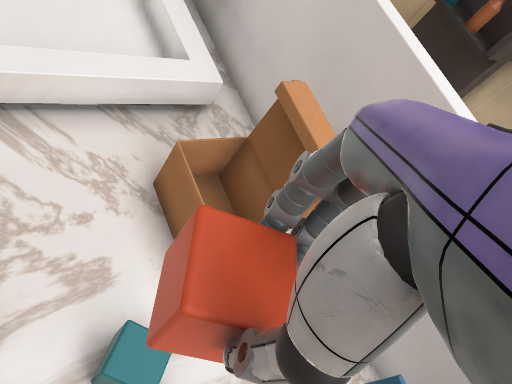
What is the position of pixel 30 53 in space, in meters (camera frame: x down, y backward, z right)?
(-0.152, -0.453, -0.247)

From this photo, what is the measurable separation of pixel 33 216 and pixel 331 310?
41.4cm

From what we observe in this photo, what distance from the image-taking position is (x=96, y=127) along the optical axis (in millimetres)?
521

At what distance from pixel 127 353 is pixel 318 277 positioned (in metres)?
0.313

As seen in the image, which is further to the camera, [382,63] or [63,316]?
[382,63]

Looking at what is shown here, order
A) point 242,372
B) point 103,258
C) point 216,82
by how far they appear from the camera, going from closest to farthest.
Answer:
point 242,372 → point 103,258 → point 216,82

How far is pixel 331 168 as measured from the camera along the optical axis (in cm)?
15.6

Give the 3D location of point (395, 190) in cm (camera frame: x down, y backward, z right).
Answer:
(0.0, -9.6, 3.2)

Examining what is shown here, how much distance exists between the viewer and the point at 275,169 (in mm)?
475

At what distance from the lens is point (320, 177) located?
0.164m

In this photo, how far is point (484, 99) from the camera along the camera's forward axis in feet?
6.412

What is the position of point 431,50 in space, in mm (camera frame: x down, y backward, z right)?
(-694, -2023, 860)

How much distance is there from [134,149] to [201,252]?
0.400 metres

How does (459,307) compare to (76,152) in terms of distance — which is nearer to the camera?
(459,307)

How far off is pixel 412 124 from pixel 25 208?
428 mm

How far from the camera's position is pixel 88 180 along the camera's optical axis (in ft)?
1.567

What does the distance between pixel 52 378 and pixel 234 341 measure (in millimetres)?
287

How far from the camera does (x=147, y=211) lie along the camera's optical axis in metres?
0.495

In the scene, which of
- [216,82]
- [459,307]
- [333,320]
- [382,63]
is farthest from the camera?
[216,82]

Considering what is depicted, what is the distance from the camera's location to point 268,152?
48.1cm

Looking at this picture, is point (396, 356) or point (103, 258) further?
point (396, 356)

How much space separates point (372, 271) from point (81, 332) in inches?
14.93

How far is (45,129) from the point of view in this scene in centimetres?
48.4
